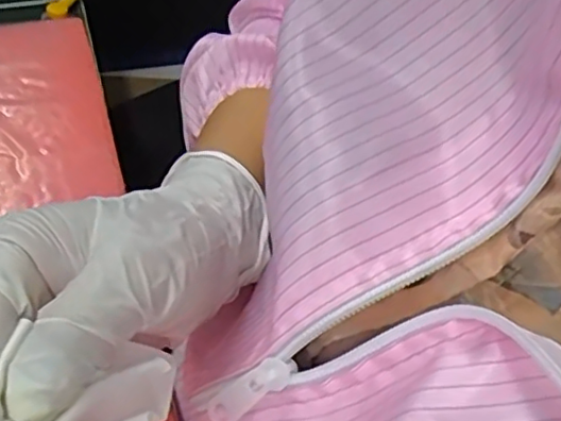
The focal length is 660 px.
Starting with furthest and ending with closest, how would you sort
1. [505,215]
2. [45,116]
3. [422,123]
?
[45,116], [422,123], [505,215]

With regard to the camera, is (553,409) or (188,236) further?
(188,236)

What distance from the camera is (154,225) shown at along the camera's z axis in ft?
0.633

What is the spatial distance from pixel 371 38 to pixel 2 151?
26.9cm

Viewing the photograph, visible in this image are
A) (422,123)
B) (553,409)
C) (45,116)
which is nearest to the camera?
(553,409)

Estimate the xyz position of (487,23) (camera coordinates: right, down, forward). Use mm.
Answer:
(59, -53, 206)

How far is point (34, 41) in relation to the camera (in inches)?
18.58

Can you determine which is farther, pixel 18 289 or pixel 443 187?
pixel 443 187

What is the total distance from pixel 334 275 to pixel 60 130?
0.927 feet

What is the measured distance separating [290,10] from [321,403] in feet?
0.407

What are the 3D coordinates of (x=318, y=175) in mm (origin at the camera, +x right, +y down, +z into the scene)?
(11, -10, 203)

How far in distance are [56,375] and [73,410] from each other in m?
0.015

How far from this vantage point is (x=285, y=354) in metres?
0.195

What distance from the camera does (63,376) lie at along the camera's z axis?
15.7 cm

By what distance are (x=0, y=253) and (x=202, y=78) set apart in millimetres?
190

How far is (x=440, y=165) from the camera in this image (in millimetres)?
200

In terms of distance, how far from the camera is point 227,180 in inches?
9.64

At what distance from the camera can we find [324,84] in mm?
214

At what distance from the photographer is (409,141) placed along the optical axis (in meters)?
0.205

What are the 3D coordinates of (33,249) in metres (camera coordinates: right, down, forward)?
(-0.069, 0.011, 0.178)

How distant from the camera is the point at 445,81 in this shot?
0.684 ft

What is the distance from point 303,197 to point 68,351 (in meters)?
0.083

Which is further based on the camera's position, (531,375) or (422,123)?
(422,123)
